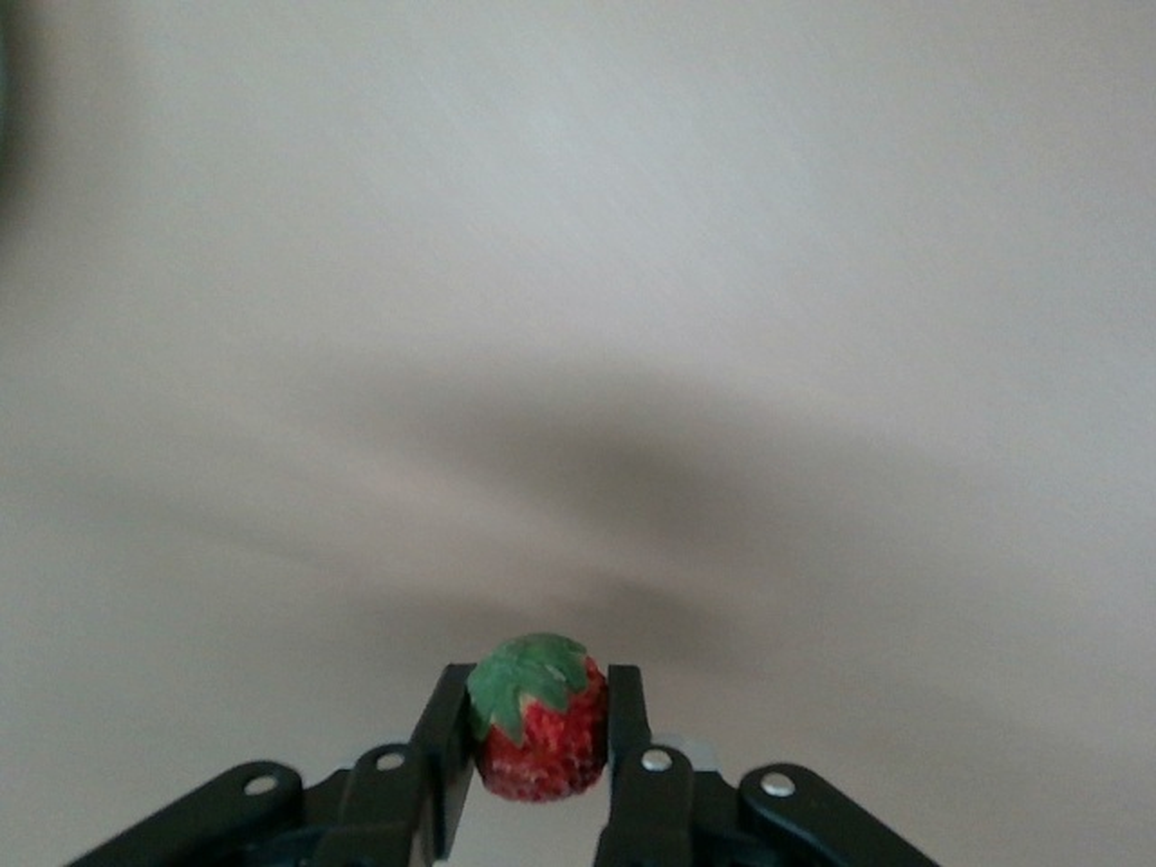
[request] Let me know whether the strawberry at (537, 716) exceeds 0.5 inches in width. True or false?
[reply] True.
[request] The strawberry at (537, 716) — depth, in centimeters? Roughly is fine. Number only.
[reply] 13
